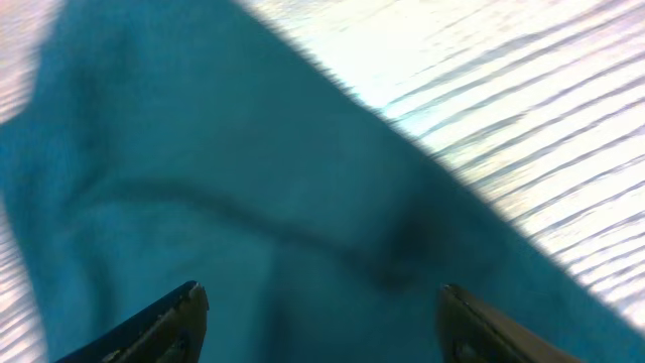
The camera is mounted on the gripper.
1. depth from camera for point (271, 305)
158 millimetres
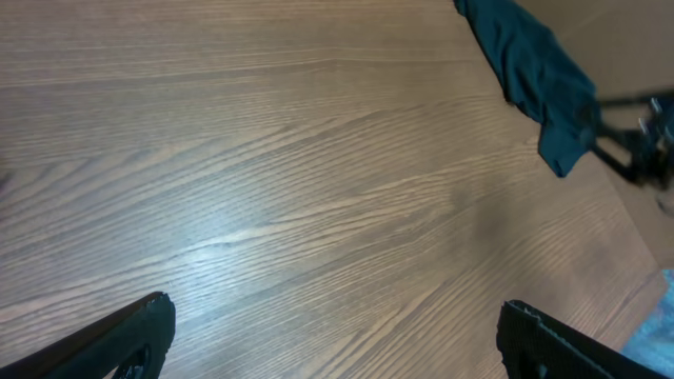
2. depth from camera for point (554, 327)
74 millimetres
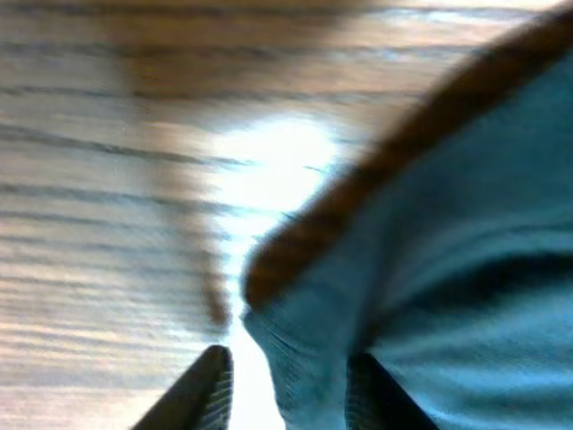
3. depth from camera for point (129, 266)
81 millimetres
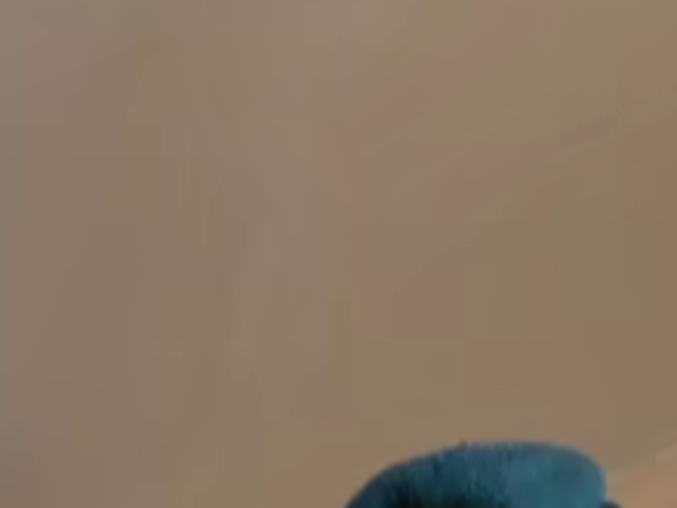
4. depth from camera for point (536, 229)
712 millimetres
